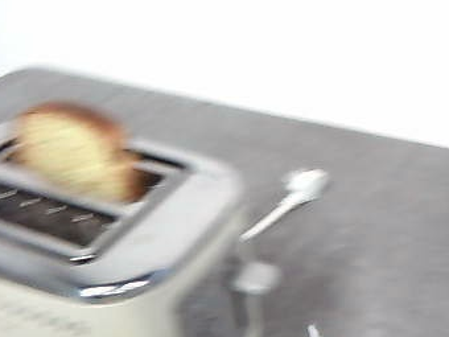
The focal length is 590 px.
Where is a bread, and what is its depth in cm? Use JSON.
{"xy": [69, 144], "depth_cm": 43.8}
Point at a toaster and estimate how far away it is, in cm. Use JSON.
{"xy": [112, 313], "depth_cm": 36.3}
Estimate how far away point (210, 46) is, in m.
0.876
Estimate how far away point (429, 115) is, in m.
0.779
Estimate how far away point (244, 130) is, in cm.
85.0
